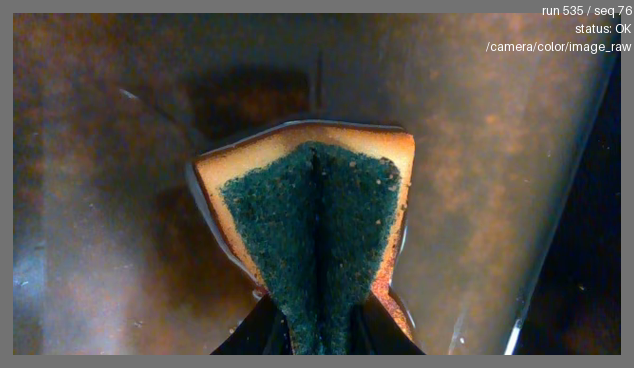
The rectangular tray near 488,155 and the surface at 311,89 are 6 centimetres apart.
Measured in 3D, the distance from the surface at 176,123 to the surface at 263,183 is 3 centimetres.
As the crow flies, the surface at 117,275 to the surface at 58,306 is 2 centimetres.
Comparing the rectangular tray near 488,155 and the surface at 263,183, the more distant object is the rectangular tray near 488,155.
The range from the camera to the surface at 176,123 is 8 centimetres.
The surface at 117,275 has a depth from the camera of 9 centimetres.
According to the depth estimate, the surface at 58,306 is 9 centimetres from the camera.
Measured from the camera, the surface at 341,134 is 8 centimetres away.
